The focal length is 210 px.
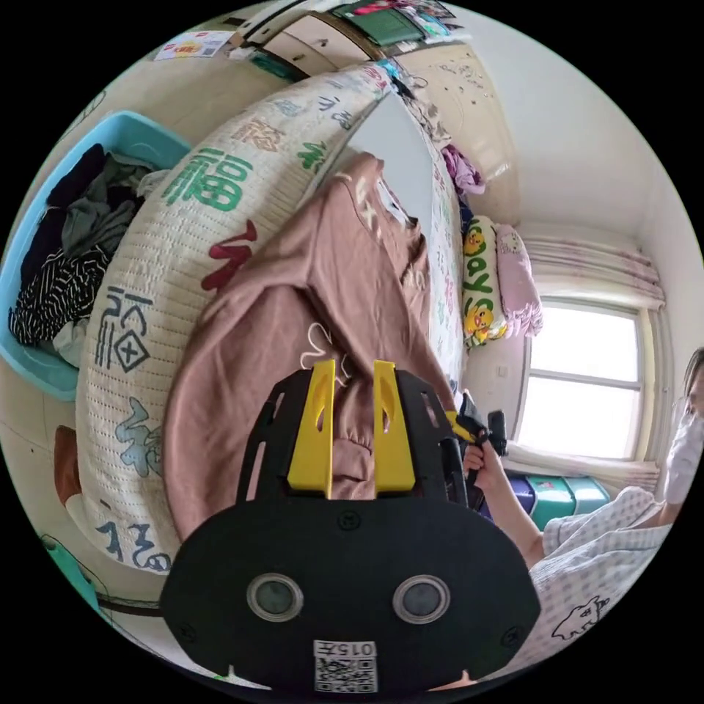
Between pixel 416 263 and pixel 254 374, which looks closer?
pixel 254 374

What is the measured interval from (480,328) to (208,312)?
145.3cm

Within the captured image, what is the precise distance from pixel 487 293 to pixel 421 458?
1420mm

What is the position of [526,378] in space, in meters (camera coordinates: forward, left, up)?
(1.389, -1.474, -0.164)

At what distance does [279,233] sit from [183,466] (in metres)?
0.265

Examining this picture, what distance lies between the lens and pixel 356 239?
285mm

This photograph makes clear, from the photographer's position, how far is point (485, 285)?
1.132 metres

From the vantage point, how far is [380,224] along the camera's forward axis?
347 millimetres

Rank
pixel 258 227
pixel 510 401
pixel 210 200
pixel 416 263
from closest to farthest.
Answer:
pixel 210 200 < pixel 258 227 < pixel 416 263 < pixel 510 401

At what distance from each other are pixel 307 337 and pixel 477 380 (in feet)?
5.859

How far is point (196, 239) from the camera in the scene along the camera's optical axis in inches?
5.71

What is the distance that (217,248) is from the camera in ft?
0.537

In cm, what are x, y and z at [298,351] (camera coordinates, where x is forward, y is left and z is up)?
(23.5, 6.5, 0.9)

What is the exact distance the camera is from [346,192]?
246mm

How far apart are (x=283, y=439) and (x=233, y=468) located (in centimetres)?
15.4

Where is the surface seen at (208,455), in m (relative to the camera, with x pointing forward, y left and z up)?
(0.153, 0.138, -0.091)

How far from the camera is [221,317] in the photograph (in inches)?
6.30

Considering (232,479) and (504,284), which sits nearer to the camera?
(232,479)

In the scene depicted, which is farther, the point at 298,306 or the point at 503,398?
the point at 503,398

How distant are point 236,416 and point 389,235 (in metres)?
0.416

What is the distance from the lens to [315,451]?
0.071m

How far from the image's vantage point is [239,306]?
17.2 cm

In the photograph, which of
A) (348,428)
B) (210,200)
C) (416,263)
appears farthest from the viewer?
(416,263)
